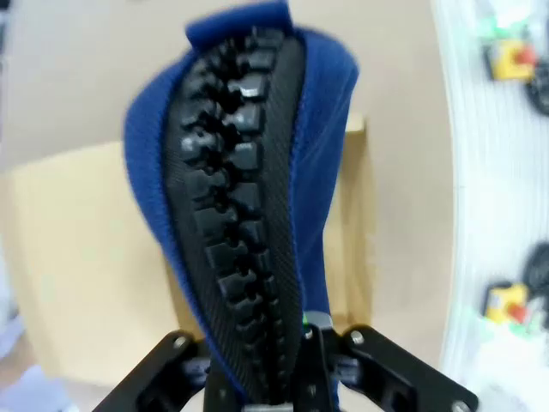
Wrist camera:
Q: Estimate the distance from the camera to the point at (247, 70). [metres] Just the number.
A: 0.067
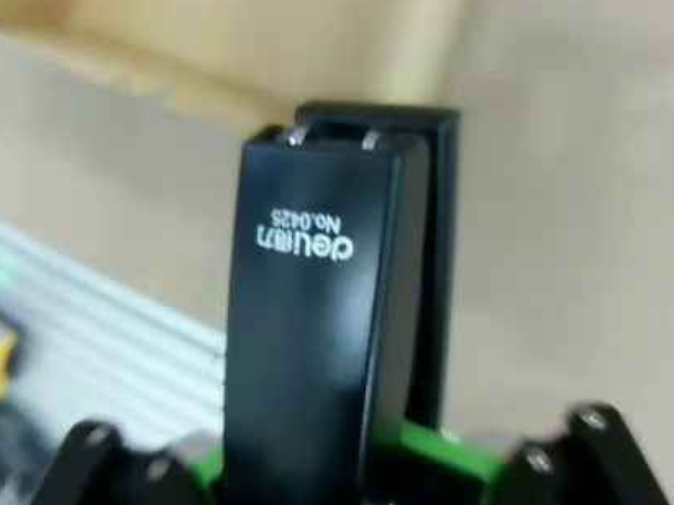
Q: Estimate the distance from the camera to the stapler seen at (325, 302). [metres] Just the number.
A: 0.093
